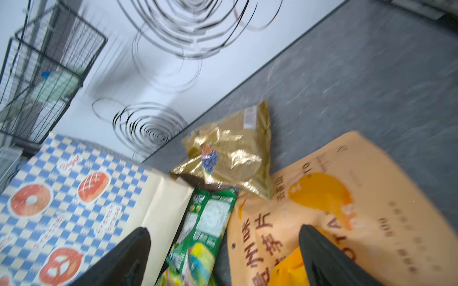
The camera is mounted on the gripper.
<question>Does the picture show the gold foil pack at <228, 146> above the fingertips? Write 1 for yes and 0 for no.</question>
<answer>1</answer>
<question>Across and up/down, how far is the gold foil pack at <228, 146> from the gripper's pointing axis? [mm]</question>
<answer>12 right, 62 down</answer>
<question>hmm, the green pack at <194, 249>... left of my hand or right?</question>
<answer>left</answer>
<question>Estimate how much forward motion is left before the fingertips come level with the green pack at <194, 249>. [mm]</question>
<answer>110</answer>
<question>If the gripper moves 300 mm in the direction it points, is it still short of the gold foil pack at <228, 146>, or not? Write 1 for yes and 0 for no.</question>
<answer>0</answer>
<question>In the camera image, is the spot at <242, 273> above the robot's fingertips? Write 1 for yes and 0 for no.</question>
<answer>0</answer>
